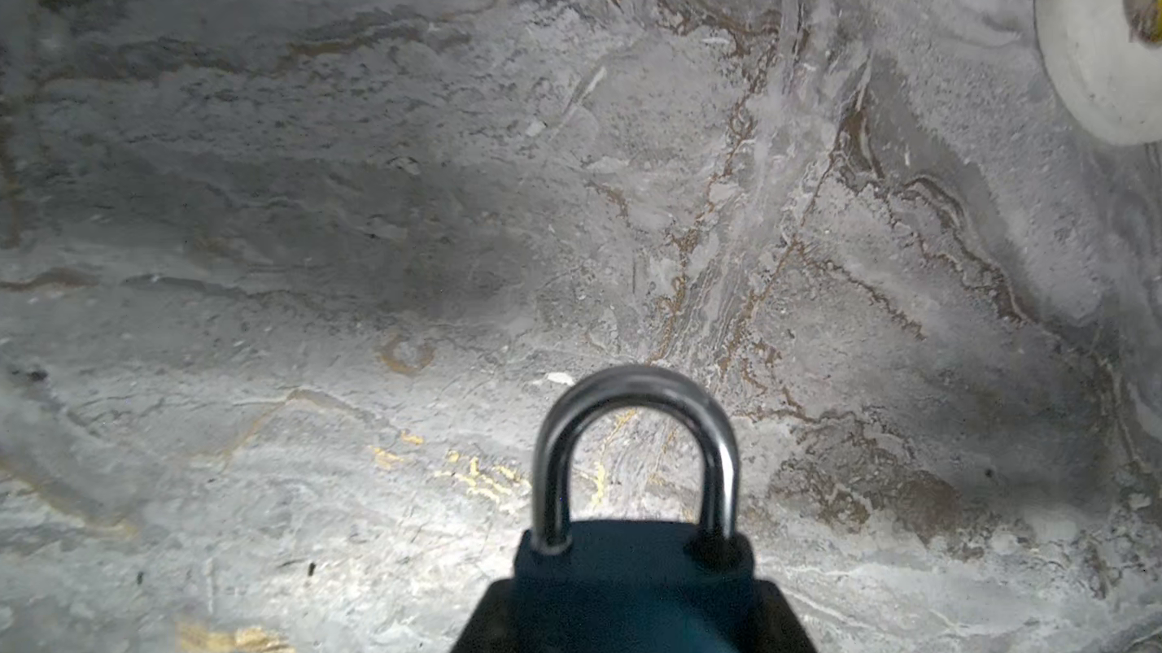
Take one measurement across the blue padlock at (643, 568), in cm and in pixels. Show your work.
Physical size ≈ 3.6 cm
Opposite edges: (514, 568), (753, 568)
Size in pixels = 753 − 514 = 239 px
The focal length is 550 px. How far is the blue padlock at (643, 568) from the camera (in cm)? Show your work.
Depth = focal length × physical size ÷ size in pixels = 550 × 3.6 ÷ 239 = 8.3 cm
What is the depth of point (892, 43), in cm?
21.6
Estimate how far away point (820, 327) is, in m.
0.214
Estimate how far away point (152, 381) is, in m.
0.150
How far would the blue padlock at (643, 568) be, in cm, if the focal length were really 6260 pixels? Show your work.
Depth = focal length × physical size ÷ size in pixels = 6260 × 3.6 ÷ 239 = 94.3 cm
